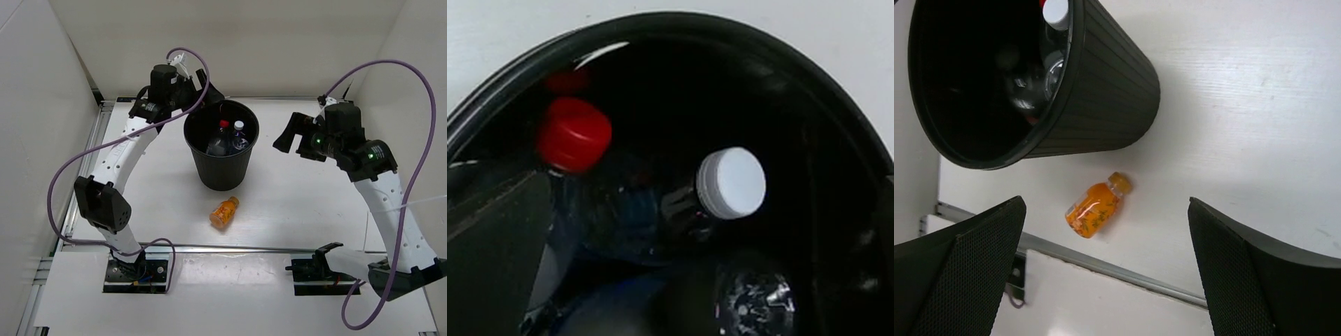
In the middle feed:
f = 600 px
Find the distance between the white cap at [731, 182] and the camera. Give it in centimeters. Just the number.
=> 26.5
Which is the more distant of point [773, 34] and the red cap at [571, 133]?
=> point [773, 34]
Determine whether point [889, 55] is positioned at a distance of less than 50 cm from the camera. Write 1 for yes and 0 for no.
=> 0
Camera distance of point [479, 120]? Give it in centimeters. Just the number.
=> 17.2
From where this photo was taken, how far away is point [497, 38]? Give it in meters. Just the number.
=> 0.447
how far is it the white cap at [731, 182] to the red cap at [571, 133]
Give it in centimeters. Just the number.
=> 7.3
